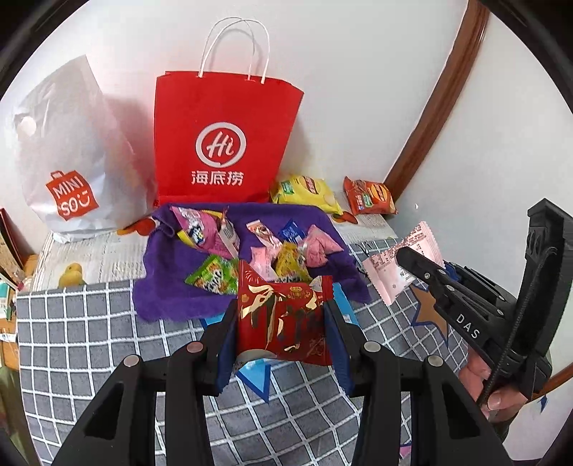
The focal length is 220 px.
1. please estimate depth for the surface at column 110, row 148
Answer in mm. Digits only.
230
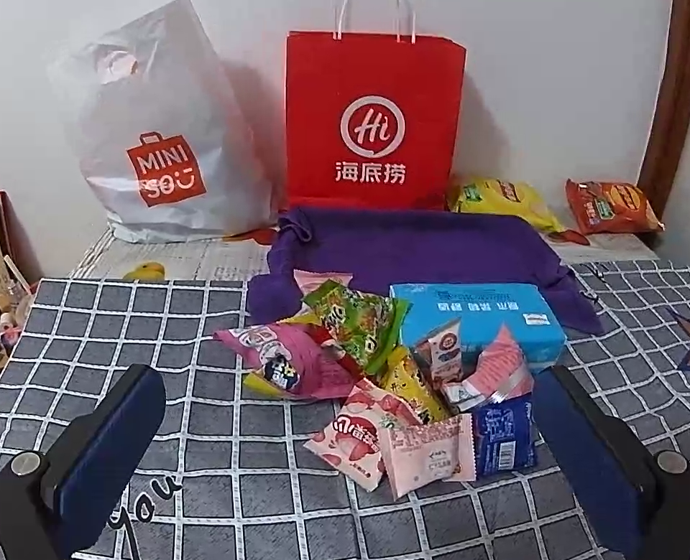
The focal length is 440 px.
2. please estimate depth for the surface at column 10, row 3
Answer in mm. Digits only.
454
